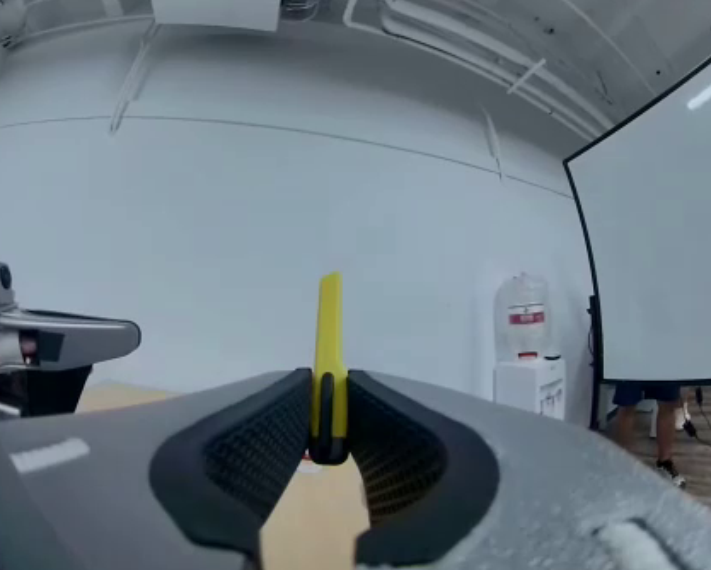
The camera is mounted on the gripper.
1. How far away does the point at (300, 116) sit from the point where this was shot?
The z-distance from the camera to the point at (300, 116) is 122.3 centimetres.
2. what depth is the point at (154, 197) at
In this image, the depth of the point at (154, 197) is roughly 95.2 centimetres.
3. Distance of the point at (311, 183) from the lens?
From the viewpoint of this photo, the point at (311, 183) is 119.3 centimetres away.
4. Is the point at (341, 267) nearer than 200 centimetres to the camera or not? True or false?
true
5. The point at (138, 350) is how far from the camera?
The distance from the camera to the point at (138, 350) is 87.4 centimetres.
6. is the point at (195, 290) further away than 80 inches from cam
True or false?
false
